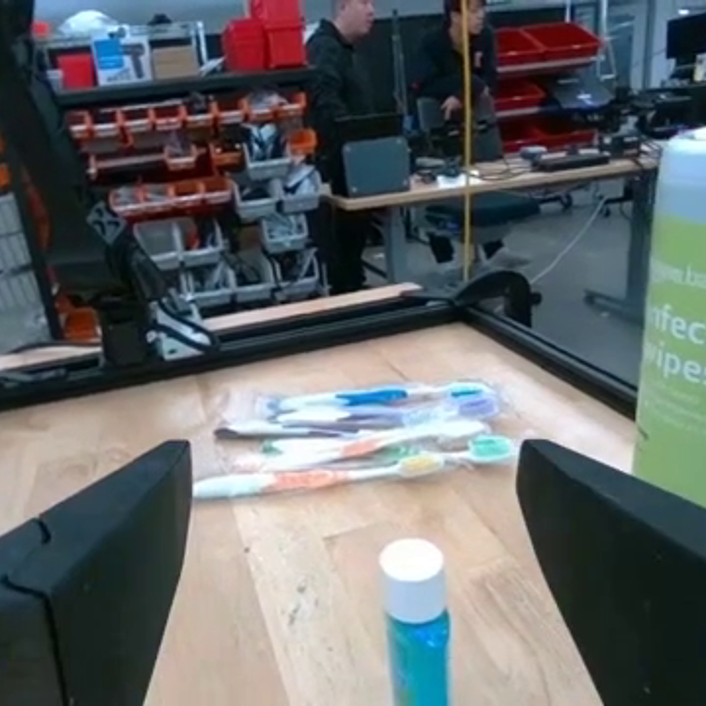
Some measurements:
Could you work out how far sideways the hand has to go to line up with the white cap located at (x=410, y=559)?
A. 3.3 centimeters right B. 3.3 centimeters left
A.
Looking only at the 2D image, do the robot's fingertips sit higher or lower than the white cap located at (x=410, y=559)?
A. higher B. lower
A.
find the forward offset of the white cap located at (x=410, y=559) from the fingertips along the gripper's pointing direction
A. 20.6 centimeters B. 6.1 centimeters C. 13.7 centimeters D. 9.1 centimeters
D.
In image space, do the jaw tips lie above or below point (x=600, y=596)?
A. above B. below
A.
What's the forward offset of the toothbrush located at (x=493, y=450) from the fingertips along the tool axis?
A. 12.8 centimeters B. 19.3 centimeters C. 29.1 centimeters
C.
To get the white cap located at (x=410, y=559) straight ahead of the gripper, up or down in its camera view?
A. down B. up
A.
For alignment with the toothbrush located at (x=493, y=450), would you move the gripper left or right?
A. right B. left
A.
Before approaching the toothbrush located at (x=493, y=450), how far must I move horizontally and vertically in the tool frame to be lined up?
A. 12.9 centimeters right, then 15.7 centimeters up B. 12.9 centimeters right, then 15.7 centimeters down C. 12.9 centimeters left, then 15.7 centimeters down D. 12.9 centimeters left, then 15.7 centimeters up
B.
